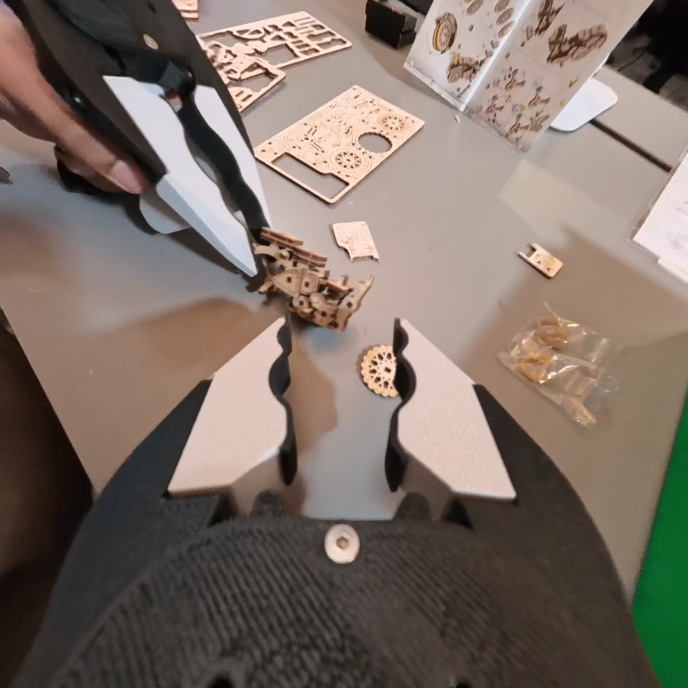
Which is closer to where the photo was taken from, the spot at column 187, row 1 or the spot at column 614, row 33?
spot at column 614, row 33
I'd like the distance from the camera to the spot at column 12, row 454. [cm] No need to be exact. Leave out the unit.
14
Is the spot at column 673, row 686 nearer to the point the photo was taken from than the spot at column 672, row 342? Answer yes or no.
Yes.
